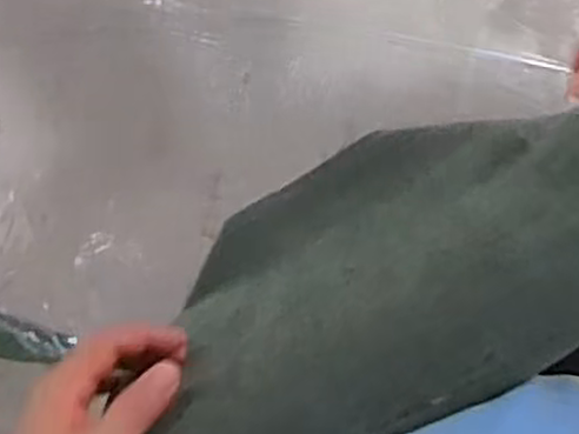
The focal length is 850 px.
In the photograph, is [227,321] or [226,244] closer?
[227,321]

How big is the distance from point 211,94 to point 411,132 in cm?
16.4

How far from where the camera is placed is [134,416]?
51.6cm

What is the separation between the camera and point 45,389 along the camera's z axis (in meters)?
0.515

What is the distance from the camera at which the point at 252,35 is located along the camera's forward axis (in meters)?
0.690

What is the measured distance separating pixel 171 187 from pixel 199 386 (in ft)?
0.682

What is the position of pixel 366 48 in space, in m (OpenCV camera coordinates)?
(0.064, -0.137, 0.681)

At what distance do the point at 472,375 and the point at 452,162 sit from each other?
0.211m

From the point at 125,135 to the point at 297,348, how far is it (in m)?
0.262

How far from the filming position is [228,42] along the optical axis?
69.1cm

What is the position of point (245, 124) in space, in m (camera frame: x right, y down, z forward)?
(-0.033, -0.075, 0.690)

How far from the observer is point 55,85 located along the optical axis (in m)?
0.702

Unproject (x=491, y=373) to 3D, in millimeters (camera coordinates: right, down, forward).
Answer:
(112, 86, 465)

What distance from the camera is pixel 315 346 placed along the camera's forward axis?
1.697 ft

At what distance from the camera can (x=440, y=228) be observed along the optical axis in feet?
1.834

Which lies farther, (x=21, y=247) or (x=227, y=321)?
(x=21, y=247)

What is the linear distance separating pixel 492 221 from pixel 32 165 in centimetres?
38.0

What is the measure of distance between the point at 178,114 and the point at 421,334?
12.24 inches

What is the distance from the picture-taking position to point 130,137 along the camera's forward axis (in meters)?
0.698

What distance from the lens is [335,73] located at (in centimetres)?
68.4
